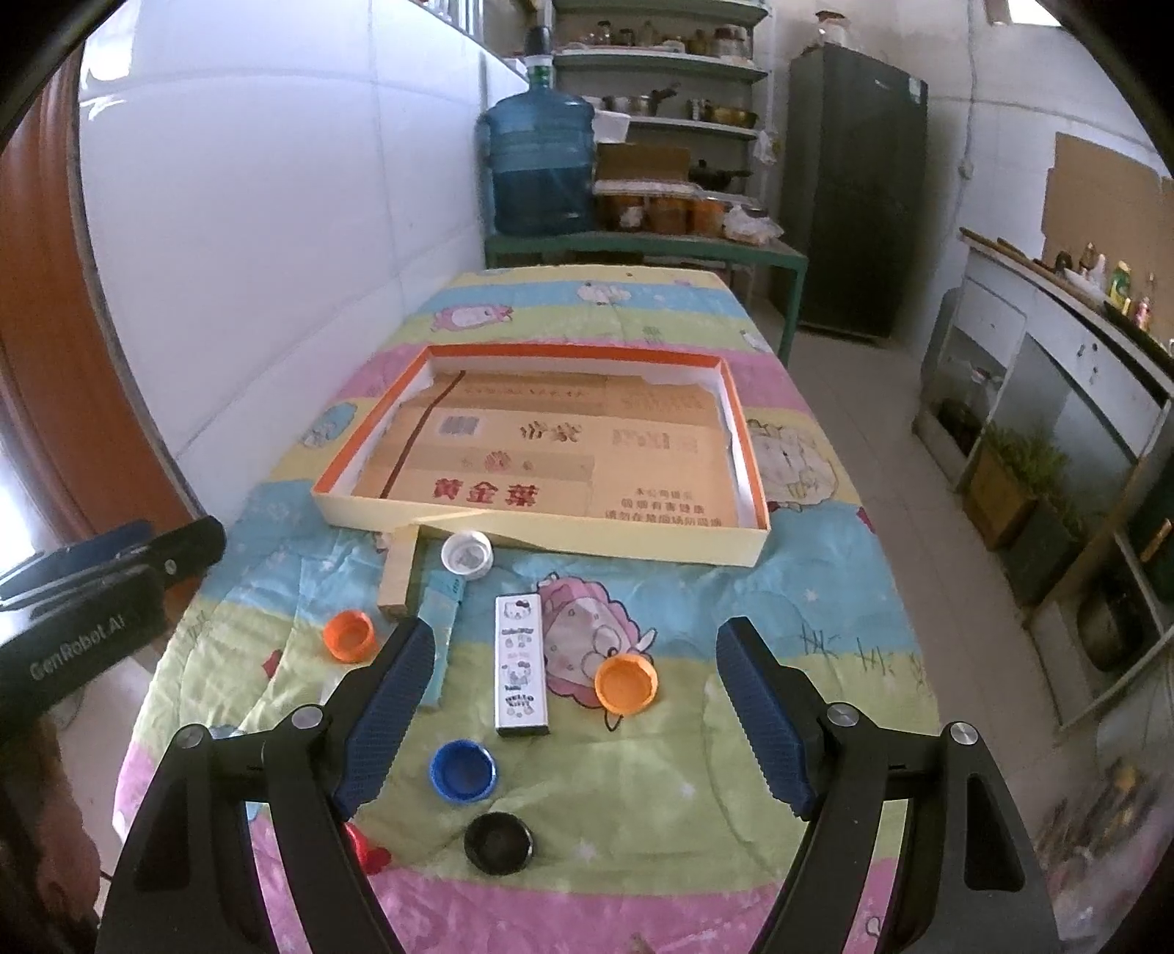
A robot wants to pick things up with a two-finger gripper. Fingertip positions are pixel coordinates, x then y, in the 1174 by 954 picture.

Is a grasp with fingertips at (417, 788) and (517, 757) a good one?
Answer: Yes

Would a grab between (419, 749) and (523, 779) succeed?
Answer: Yes

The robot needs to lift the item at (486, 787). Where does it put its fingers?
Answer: [[406, 772], [528, 767]]

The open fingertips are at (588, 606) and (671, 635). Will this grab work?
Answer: No

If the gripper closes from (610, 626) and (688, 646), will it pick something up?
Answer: No

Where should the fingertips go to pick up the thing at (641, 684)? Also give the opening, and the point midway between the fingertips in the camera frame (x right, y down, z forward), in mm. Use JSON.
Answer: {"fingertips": [[575, 677], [676, 694]], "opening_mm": 51, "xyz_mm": [23, 92, 212]}

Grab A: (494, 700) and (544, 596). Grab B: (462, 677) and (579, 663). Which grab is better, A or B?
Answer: B

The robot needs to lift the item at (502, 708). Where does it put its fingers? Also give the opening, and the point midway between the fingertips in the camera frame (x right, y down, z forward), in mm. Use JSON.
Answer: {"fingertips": [[476, 666], [566, 662]], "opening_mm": 47, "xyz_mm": [-30, 83, 221]}

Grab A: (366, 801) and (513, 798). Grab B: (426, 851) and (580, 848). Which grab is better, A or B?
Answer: B

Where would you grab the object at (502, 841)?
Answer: [[448, 834], [555, 850]]

